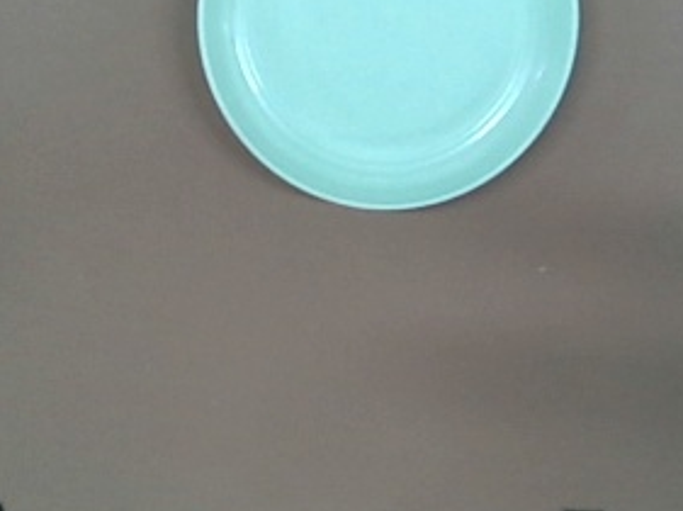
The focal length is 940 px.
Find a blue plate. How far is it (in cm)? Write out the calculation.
Position in the image: (387, 3)
Edges: (198, 17), (577, 17)
Apparent size = 577 - 198 = 379 px
Physical size ~ 19.9 cm
Depth = focal length * physical size / apparent size = 940 * 19.9 / 379 = 49.4 cm
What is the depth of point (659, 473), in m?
0.580
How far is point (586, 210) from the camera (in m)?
0.541
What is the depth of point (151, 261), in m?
0.549
